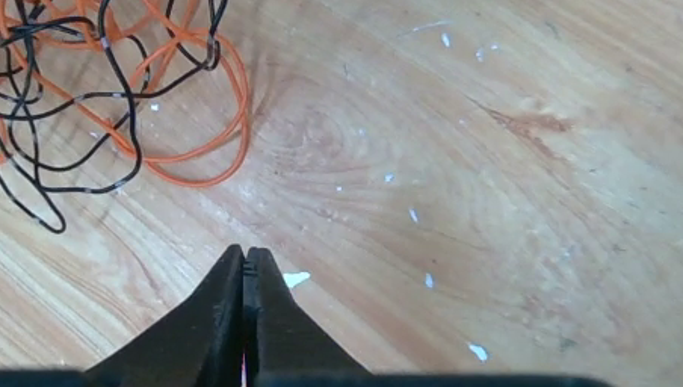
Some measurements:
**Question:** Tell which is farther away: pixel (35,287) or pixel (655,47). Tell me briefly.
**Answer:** pixel (35,287)

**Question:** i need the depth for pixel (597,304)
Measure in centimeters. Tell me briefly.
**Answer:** Around 20.0 centimetres.

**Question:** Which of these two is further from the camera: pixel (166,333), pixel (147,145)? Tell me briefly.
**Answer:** The more distant is pixel (147,145).

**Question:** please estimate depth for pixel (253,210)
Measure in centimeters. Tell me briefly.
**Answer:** It's about 21.8 centimetres away.

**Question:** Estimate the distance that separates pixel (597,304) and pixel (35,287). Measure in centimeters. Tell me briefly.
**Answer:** I'd say 19.4 centimetres.

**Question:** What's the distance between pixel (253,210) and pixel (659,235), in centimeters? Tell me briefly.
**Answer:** Roughly 12.3 centimetres in a straight line.

